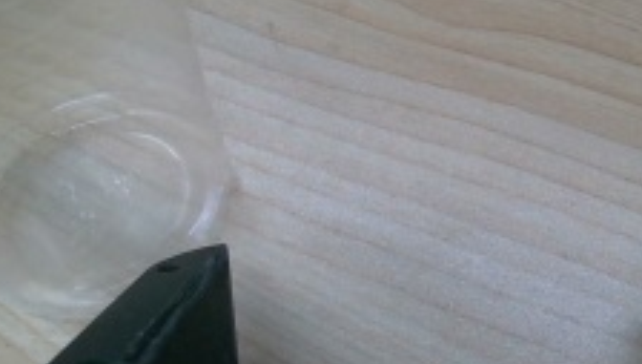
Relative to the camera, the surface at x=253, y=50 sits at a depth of 0.15m.
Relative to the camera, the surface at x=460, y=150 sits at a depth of 0.12m.
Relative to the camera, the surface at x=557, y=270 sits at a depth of 0.11m.
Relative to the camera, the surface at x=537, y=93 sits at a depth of 0.13m.
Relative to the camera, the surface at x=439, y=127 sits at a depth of 0.13m.
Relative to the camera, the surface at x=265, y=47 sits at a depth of 0.15m.
